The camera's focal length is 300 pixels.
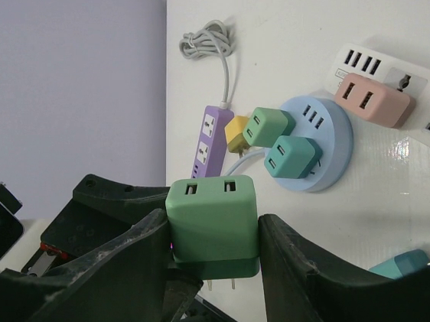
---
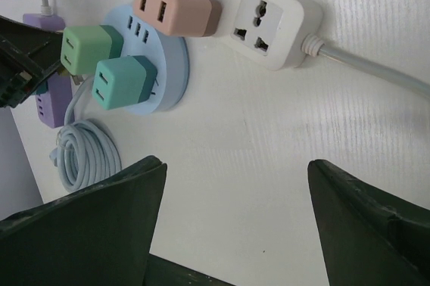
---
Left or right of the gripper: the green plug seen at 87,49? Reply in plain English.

To center on the green plug seen at 87,49, the arm must translate left.

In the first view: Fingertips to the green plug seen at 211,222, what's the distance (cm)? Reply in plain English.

From the end effector fingertips to the green plug seen at 211,222 it is 2.3 centimetres.

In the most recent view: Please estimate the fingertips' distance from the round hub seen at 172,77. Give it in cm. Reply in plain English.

The Euclidean distance from the gripper fingertips to the round hub seen at 172,77 is 15.2 centimetres.

